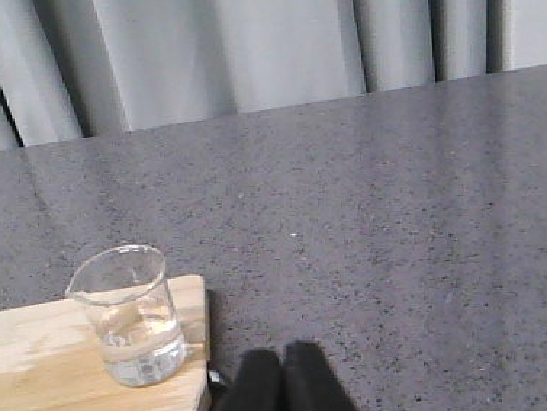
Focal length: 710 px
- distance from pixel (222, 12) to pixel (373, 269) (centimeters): 34.8
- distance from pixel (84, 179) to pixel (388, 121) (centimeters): 28.6
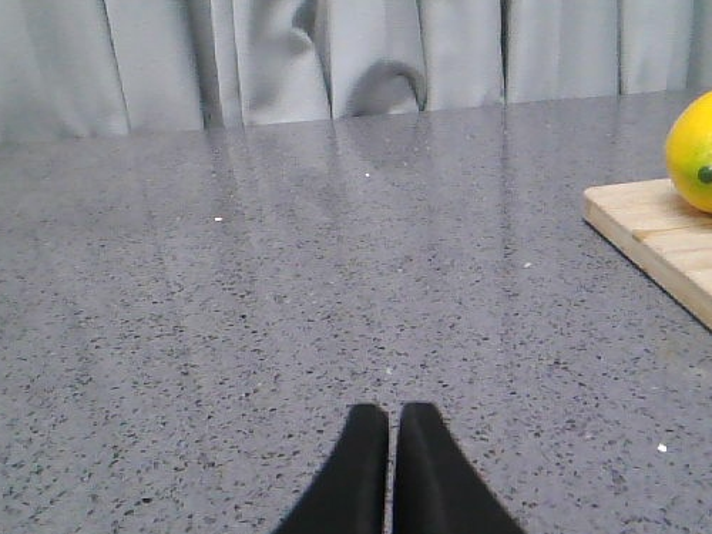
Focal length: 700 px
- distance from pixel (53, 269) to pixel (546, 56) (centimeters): 51.0
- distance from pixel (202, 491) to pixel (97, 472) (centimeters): 4.2
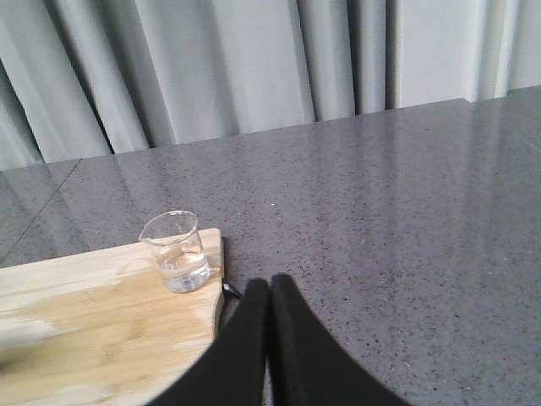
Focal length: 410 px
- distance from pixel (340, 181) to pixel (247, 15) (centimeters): 30.5
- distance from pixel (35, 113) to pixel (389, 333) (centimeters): 65.6
